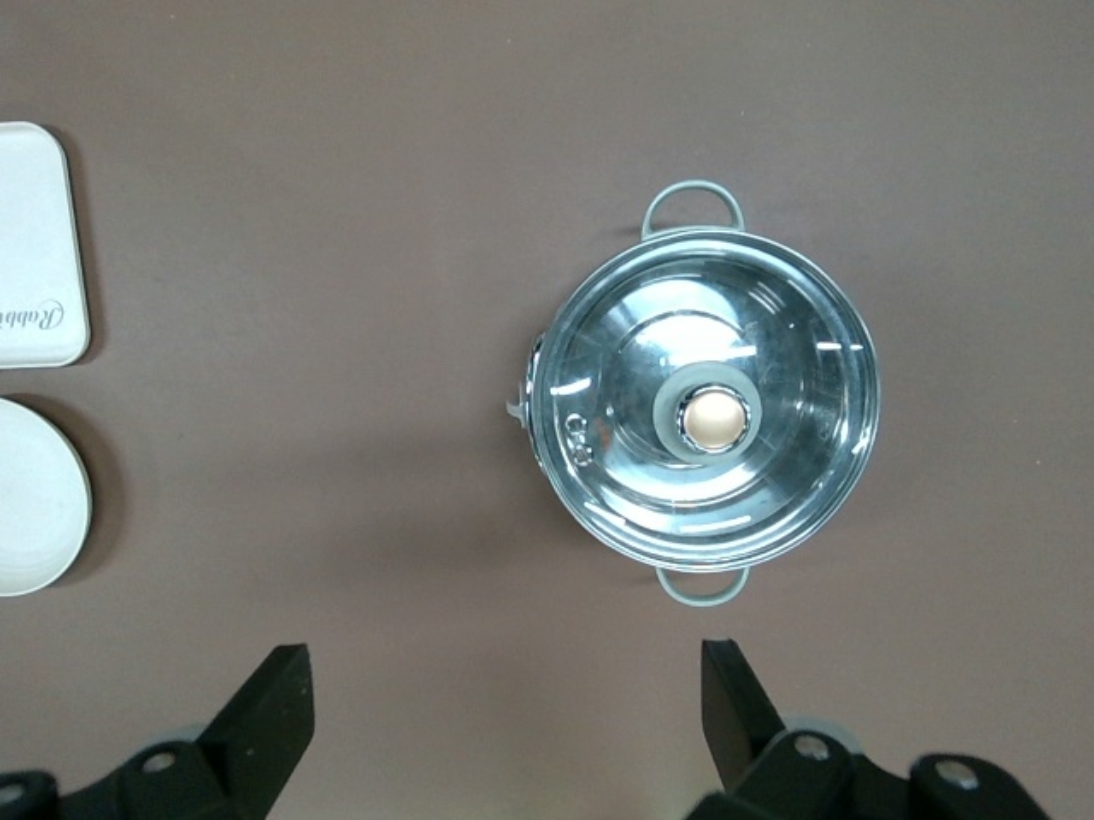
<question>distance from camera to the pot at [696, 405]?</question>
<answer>40.8 cm</answer>
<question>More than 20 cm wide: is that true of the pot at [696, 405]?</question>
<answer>yes</answer>
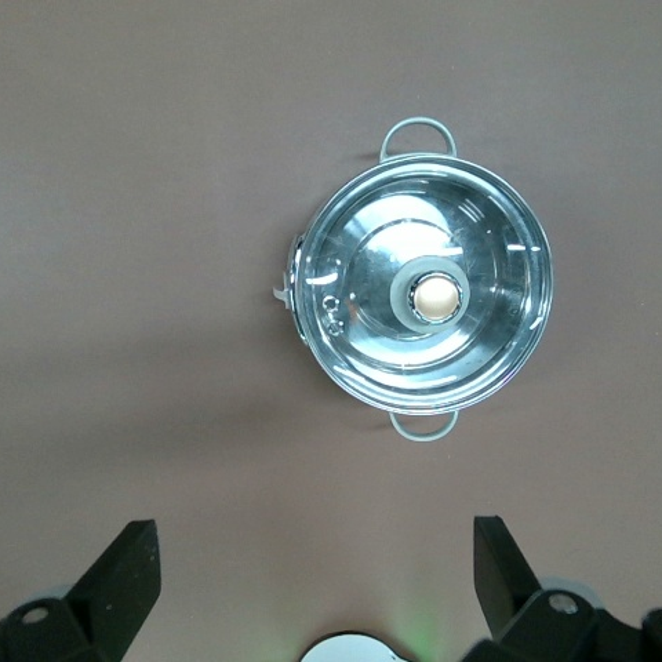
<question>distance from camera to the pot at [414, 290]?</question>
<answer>44.1 cm</answer>
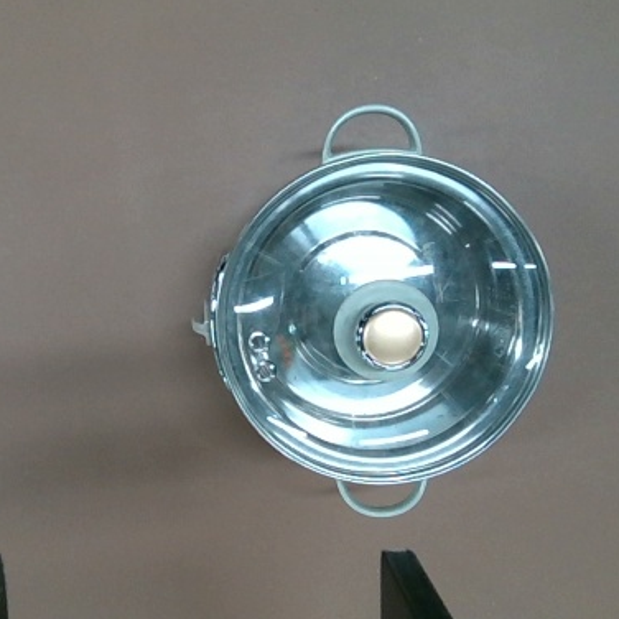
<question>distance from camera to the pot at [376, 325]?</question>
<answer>40.5 cm</answer>
